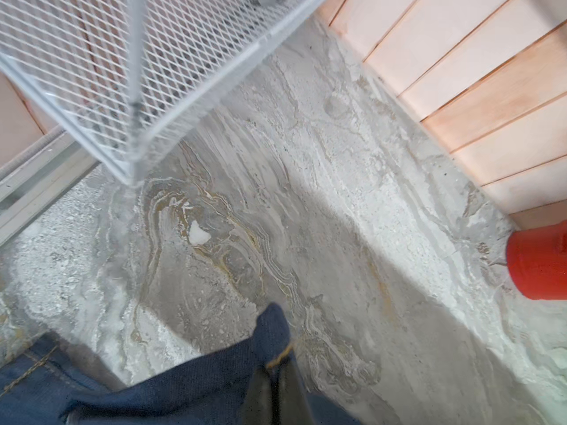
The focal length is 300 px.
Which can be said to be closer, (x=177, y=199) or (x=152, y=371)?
(x=152, y=371)

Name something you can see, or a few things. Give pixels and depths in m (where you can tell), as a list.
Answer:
- counter (386, 294): 0.336 m
- mesh rack (87, 28)

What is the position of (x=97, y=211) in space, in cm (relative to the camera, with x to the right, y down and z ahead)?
(-15.6, -0.1, 24.4)

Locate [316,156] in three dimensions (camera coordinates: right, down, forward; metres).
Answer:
(0.036, -0.060, 0.341)

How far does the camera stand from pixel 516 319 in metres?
0.41

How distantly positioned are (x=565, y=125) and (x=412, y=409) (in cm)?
35.0

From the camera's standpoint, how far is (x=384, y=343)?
32.0 centimetres

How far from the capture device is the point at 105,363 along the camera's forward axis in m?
0.22

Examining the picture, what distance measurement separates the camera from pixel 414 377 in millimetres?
325

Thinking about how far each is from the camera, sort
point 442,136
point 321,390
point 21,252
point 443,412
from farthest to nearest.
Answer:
point 442,136 → point 443,412 → point 321,390 → point 21,252

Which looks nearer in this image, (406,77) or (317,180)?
(317,180)

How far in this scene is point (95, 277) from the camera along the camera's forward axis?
0.765 ft

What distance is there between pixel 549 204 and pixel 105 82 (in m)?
0.55

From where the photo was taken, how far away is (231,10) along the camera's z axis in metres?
0.18

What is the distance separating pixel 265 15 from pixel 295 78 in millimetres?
172

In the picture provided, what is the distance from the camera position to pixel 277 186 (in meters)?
0.31

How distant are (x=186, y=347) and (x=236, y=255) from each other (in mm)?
83

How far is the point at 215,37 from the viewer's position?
170 mm
